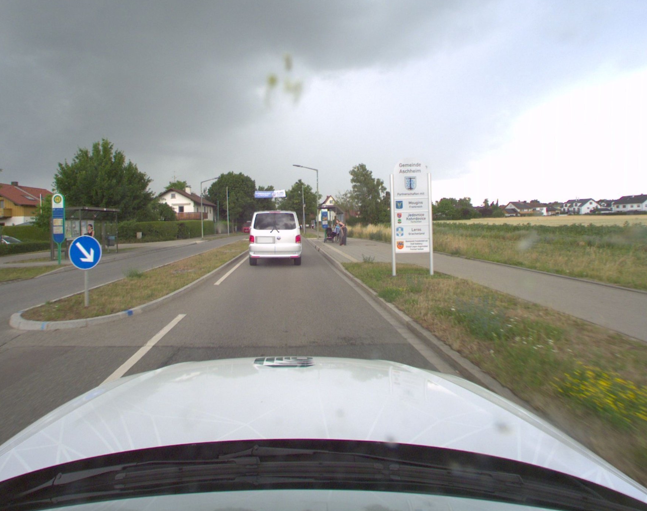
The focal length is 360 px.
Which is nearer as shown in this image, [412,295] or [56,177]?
[412,295]

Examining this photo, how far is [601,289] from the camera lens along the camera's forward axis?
8.13 meters

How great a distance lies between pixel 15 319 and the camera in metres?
5.19

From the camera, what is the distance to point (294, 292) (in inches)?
313

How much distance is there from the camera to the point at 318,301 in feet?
22.9

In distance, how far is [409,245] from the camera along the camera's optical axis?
9.46m

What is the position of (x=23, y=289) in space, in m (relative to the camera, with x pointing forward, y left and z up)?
(8.65, 7.90, -0.91)

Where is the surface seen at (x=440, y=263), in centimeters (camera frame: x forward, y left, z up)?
(1277, -383, -20)

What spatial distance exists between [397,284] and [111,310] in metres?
5.52

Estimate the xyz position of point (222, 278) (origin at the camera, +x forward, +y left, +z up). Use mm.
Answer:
(9786, 2830, -620)

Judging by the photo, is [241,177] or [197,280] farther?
[241,177]

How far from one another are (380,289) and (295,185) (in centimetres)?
6161

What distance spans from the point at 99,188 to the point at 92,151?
9.29ft

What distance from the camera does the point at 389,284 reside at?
8.10m

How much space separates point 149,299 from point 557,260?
1485cm

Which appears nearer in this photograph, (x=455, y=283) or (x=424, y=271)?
(x=455, y=283)

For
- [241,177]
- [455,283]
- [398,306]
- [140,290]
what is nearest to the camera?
[398,306]

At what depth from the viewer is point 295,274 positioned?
415 inches

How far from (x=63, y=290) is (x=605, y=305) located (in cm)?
1118

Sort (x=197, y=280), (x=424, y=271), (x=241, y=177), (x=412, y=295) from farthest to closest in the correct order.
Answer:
(x=241, y=177) > (x=424, y=271) > (x=197, y=280) > (x=412, y=295)

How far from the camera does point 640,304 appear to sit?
6.71 m

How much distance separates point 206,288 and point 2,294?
5110 millimetres

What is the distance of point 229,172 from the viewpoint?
75790 mm
